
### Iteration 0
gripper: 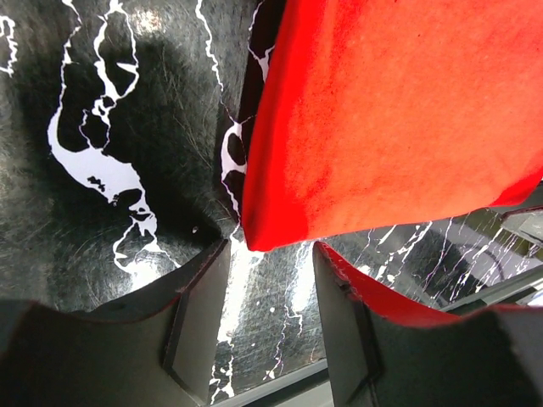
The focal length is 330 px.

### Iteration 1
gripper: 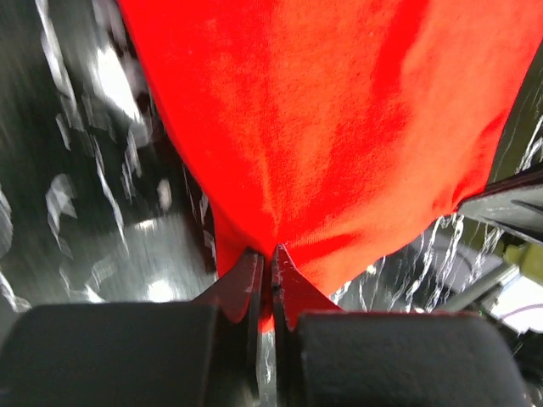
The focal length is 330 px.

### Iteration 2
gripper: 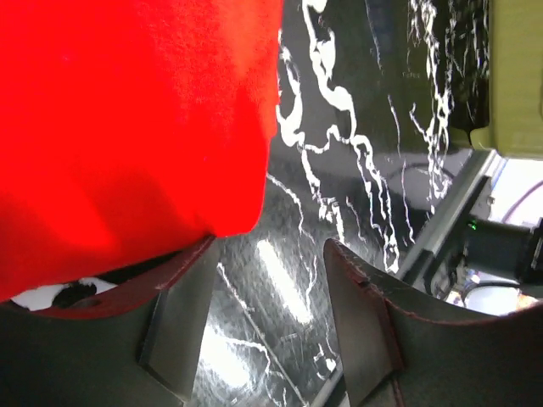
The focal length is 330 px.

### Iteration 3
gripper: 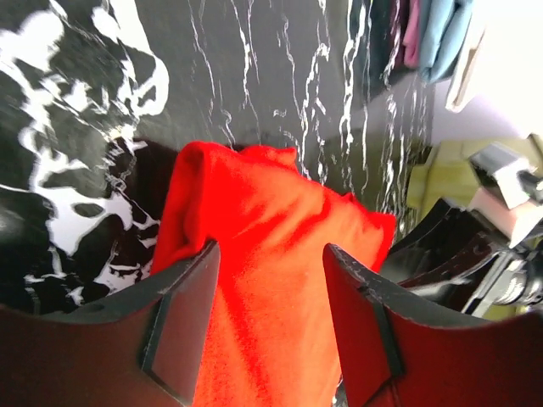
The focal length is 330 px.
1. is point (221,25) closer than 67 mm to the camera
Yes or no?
no
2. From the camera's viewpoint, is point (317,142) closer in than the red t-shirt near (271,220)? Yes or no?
no
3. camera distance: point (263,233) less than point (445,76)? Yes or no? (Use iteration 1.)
yes
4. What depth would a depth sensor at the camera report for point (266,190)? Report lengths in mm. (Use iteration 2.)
173 mm
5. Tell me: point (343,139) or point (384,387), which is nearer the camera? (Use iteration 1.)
point (384,387)
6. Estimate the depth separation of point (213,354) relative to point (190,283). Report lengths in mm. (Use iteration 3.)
43 mm
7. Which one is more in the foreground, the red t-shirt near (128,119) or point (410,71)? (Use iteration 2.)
the red t-shirt near (128,119)
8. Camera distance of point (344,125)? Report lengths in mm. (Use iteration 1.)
168 mm
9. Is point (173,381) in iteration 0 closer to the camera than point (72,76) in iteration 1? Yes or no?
yes
